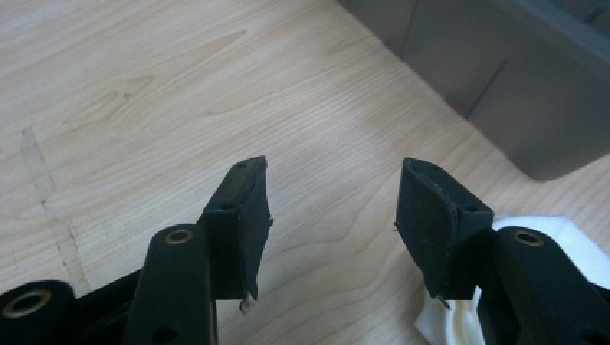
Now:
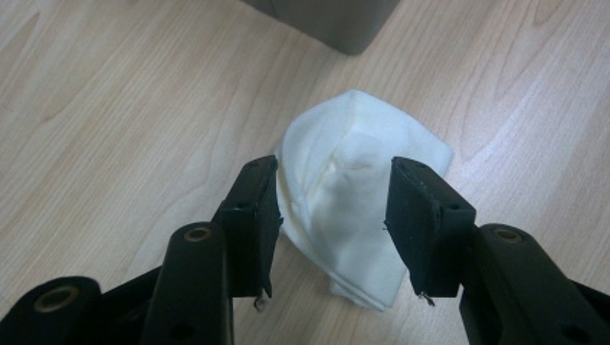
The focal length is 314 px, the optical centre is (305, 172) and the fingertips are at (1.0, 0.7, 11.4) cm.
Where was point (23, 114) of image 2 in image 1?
[192, 101]
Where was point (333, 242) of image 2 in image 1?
out of view
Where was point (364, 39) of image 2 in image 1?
[550, 170]
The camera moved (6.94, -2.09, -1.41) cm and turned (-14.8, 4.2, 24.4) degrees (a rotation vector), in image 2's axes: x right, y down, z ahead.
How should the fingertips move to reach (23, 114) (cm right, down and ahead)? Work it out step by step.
In image 1: (192, 101)
Lens distortion: small
With the camera's turn undone = (192, 101) rotated by (14.8, -4.2, -24.4) degrees = (116, 74)
Shift in x = 116 − 23 = 93 px
Pixels from centre = 116 − 305 = -189 px
Depth = (focal length × move right − pixels from centre × move ahead) / shift = (314 × 6.94 − (-189) × (-1.41)) / 93 = (2179.16 − 266.49) / 93 = 1912.67 / 93 = 20.6 cm
Right of the camera ≈ -18.7 cm
Down from the camera ≈ -3.9 cm
From the fingertips = (right, down, depth) − fingertips = (-18.7, -3.9, 20.6) − (1.0, 0.7, 11.4) = (-19.7, -4.6, 9.2) cm
Between the fingers? no
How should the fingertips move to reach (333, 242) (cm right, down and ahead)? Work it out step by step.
In image 1: out of view, so can't triangulate
Depth ≈ 14.5 cm
Right of the camera = (x − centre x) × depth / focal length = (333 − 305) × 14.5 / 314 = 1.3 cm
Down from the camera = (y − centre y) × depth / focal length = (242 − 172) × 14.5 / 314 = 3.2 cm
From the fingertips = (right, down, depth) − fingertips = (1.3, 3.2, 14.5) − (1.0, 0.7, 11.4) = (0.3, 2.5, 3.1) cm
Between the fingers? no
